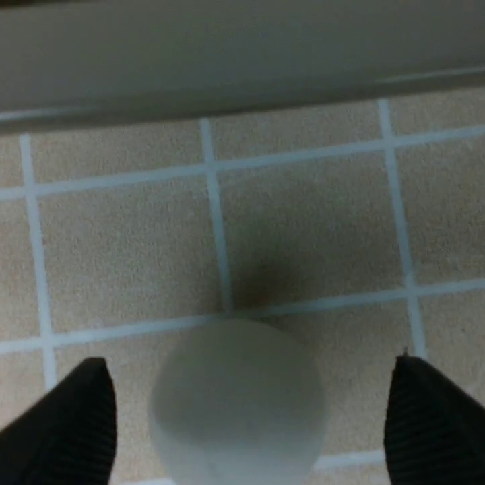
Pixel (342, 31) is 4 inches above the work surface.
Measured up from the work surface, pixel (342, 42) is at 4 inches.
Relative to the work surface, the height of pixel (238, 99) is 4 inches.
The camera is 6 inches above the work surface.
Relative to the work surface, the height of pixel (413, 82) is 3 inches.
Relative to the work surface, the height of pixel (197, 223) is 0 inches.
